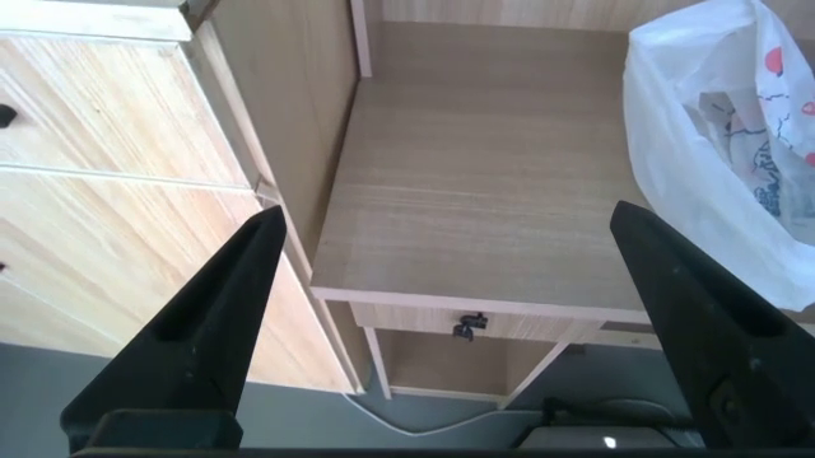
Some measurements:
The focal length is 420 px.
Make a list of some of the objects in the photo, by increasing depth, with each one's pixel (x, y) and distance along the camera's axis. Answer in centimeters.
- light wooden drawer cabinet: [143, 134], 29.7 cm
- wooden desk: [484, 167], 50.2 cm
- white plastic bag: [720, 96], 53.4 cm

